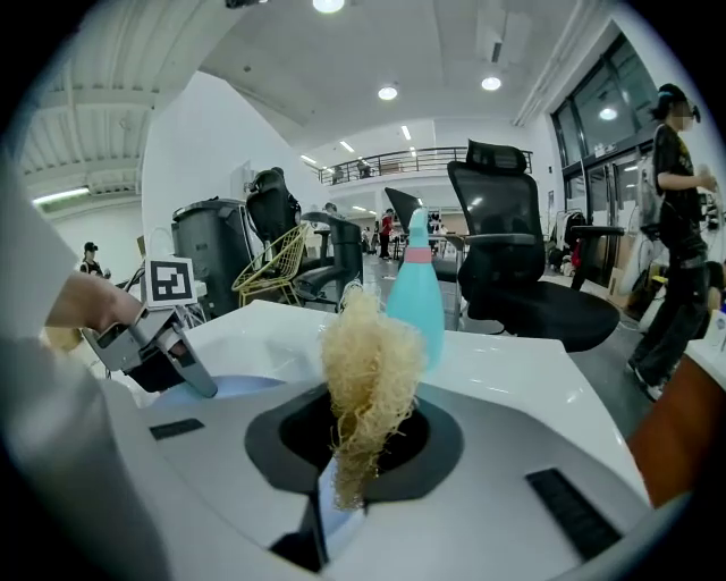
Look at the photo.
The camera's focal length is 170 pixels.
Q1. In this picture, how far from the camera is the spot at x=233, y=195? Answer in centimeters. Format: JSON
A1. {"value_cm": 209.9}

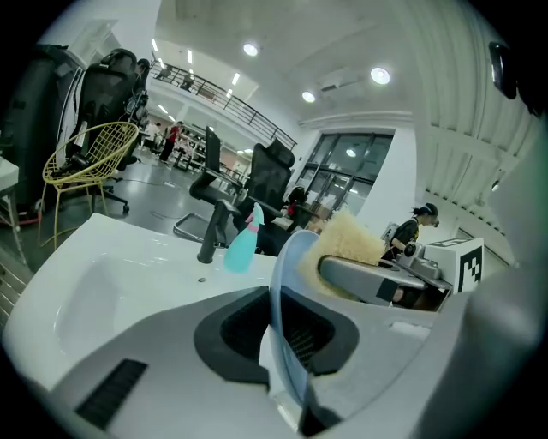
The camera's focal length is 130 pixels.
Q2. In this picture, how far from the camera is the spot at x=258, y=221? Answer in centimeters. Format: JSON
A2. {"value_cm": 35.0}

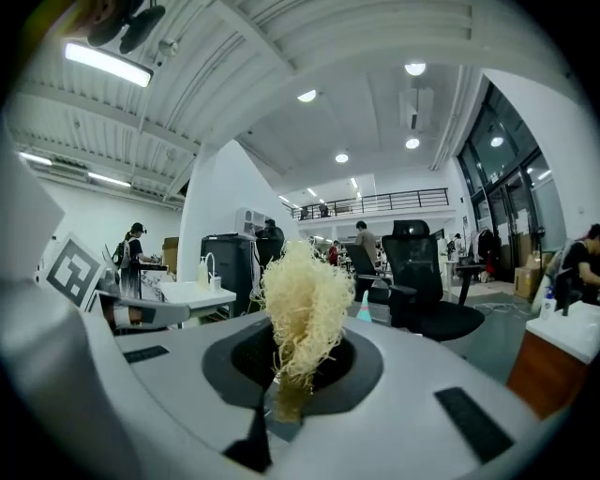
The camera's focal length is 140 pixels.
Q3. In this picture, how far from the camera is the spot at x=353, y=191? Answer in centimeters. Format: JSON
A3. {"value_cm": 642.8}

